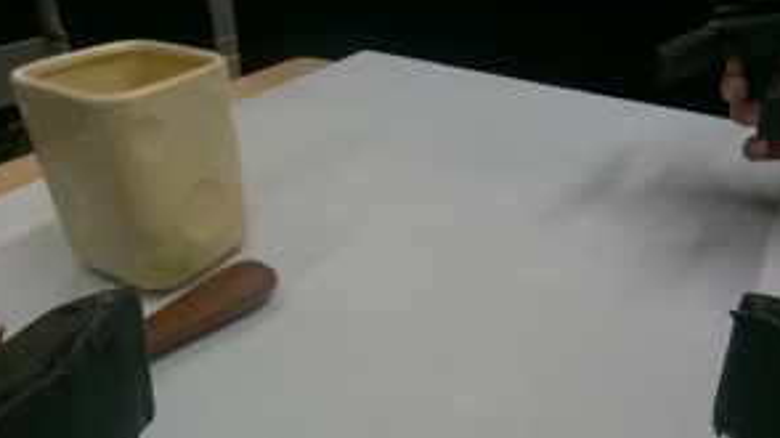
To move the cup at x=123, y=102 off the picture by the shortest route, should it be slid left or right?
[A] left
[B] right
A
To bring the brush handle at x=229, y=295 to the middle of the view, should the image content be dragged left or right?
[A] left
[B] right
B
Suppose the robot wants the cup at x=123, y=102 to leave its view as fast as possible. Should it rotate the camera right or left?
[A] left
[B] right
B
